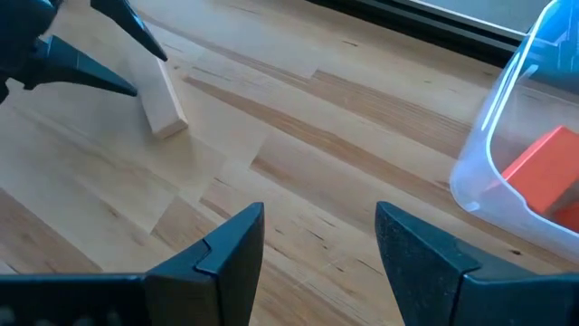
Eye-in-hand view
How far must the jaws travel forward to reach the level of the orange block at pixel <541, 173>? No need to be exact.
0.08 metres ahead.
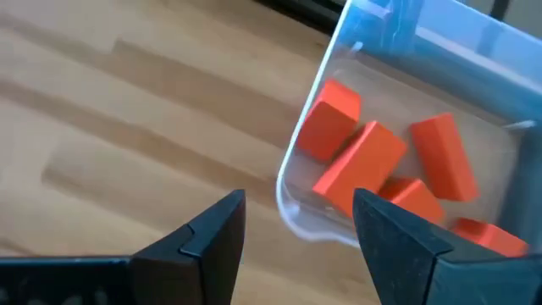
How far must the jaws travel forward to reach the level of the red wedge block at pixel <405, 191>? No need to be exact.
0.07 metres ahead.
